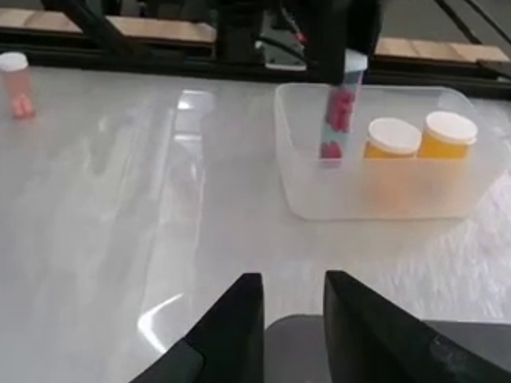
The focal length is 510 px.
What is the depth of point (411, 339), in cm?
7.7
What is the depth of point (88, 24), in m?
0.581
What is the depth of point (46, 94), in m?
0.553
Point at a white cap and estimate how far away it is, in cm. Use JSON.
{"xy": [450, 127], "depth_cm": 42.8}
